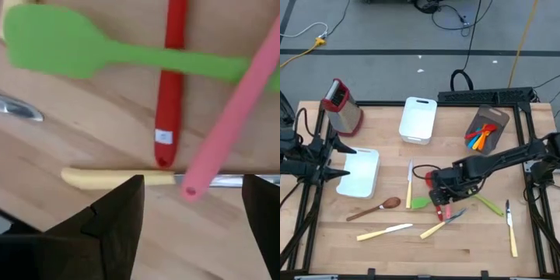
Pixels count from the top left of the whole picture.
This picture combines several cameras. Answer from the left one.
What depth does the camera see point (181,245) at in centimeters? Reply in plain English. The camera is 24.6 cm from point (181,245).
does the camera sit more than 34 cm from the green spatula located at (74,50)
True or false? false
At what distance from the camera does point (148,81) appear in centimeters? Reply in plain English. Its depth is about 17.5 cm.
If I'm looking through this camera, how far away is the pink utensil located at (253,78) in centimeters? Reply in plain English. I'd estimate 12.8 cm.
